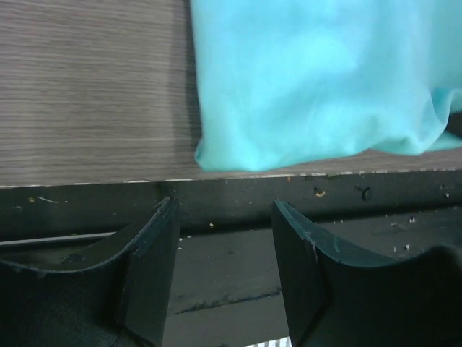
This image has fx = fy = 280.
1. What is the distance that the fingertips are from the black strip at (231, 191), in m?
0.070 m
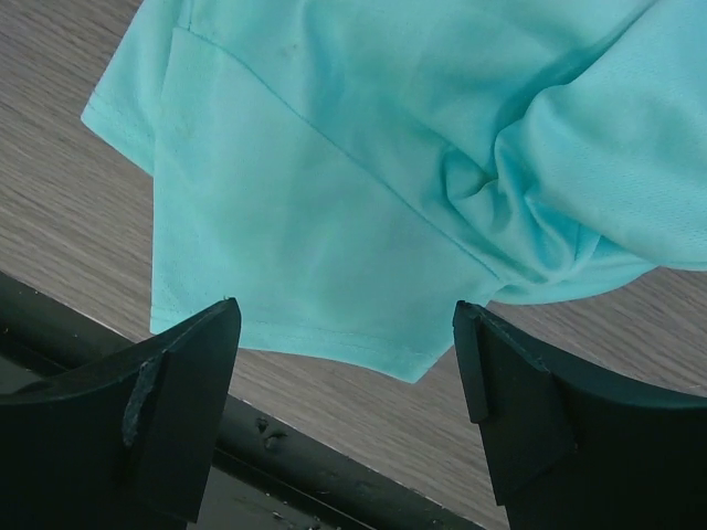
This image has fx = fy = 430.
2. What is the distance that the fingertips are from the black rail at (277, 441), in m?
0.121 m
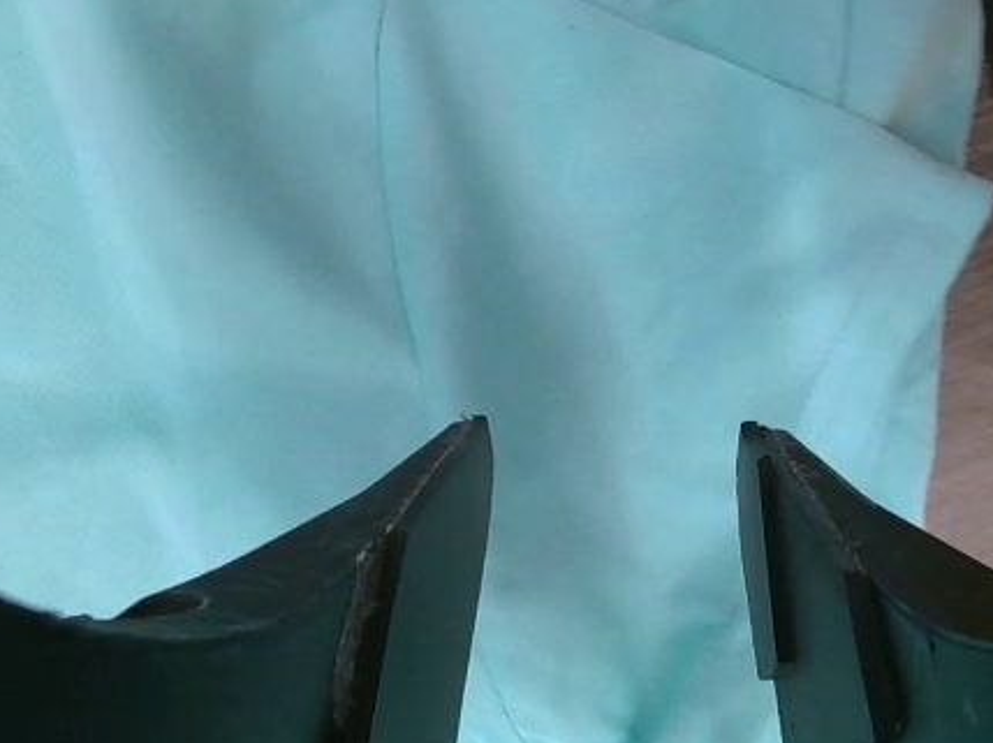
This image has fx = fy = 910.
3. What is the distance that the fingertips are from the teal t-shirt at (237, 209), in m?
0.107 m
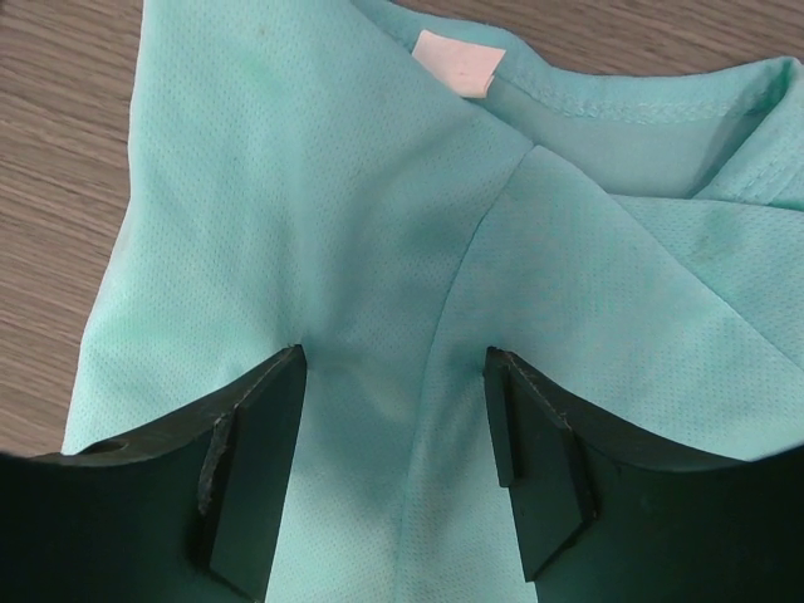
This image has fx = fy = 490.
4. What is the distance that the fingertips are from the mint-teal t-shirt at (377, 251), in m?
0.033 m
